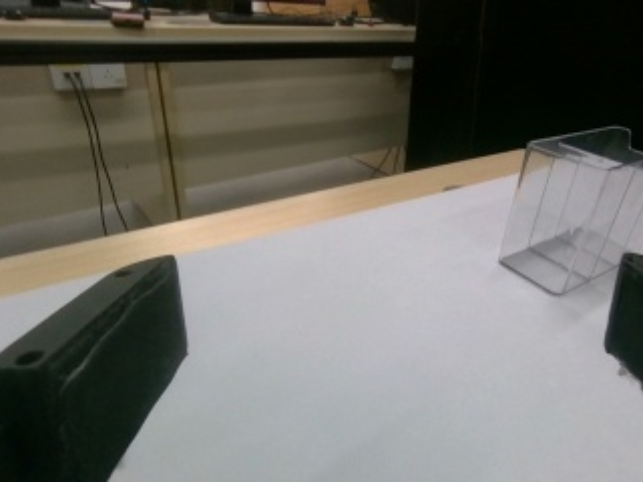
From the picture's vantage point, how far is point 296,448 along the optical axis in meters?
0.196

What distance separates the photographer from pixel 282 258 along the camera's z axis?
1.107ft

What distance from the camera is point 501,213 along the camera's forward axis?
42.2 cm

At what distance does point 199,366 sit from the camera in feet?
0.780

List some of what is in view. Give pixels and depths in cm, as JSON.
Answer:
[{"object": "holder", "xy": [585, 205], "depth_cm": 27.0}]

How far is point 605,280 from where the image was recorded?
321 millimetres

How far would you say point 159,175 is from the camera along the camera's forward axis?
141.4cm

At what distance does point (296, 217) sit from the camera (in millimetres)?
448

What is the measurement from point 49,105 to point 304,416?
1.252m

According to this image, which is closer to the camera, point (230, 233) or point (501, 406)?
point (501, 406)

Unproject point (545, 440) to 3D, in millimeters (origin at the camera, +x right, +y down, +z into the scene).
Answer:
(107, 96, 201)

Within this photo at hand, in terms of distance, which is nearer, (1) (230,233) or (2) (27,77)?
(1) (230,233)

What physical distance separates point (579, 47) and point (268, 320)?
3.981ft

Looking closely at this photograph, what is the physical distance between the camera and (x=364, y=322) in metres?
0.274

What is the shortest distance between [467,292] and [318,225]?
0.471ft

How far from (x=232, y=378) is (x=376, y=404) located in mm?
76

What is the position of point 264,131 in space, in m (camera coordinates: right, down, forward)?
(-0.200, -0.389, 1.560)

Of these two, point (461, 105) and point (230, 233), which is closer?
point (230, 233)
